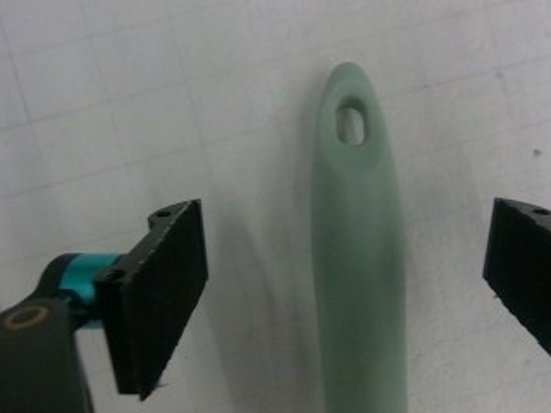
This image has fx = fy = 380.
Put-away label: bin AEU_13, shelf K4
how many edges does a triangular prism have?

9 edges

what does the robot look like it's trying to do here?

Grasp a pale green handle

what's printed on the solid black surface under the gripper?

Surface is whitish with faint lines, not black

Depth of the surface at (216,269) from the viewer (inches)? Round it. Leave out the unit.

5

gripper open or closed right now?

The gripper is open.

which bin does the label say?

AEU_13

